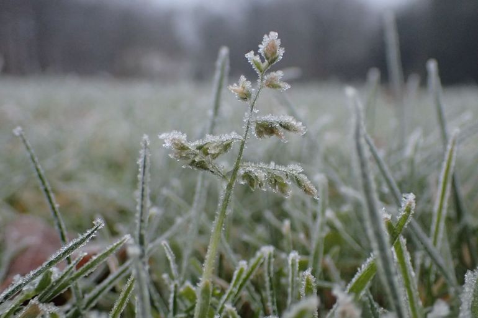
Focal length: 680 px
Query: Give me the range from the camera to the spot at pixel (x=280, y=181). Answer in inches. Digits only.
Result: 4
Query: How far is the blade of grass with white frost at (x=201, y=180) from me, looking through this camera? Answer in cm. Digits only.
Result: 14
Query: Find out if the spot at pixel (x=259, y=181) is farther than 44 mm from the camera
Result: yes
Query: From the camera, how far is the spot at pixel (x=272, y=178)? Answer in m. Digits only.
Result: 0.10
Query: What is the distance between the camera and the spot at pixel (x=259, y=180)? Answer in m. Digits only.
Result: 0.10
